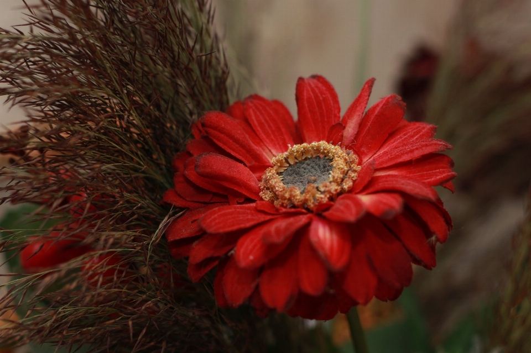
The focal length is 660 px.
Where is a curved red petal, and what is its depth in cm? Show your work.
Pixel: (409, 145)
Opposite edges: (374, 157), (443, 141)
Apparent size = sqrt((443 - 374)^2 + (157 - 141)^2) = 71 px
Real size ≈ 2.0 cm
Distance from the camera = focal length * real size / apparent size = 660 * 2.0 / 71 = 18.6 cm
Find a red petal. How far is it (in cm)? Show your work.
Pixel: (425, 169)
Opposite edges: (374, 172), (456, 173)
Apparent size = sqrt((456 - 374)^2 + (173 - 172)^2) = 82 px
Real size ≈ 2.2 cm
Distance from the camera = focal length * real size / apparent size = 660 * 2.2 / 82 = 17.7 cm
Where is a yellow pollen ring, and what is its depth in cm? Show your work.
Pixel: (312, 190)
Opposite edges: (260, 191), (357, 162)
Apparent size = sqrt((357 - 260)^2 + (191 - 162)^2) = 101 px
Real size ≈ 3.0 cm
Distance from the camera = focal length * real size / apparent size = 660 * 3.0 / 101 = 19.6 cm
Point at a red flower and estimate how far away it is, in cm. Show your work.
Pixel: (309, 201)
Opposite edges: (167, 228), (451, 188)
Apparent size = sqrt((451 - 167)^2 + (228 - 188)^2) = 287 px
Real size ≈ 7.7 cm
Distance from the camera = focal length * real size / apparent size = 660 * 7.7 / 287 = 17.7 cm
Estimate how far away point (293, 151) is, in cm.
20.7
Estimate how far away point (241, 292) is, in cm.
16.6
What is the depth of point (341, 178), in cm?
19.0
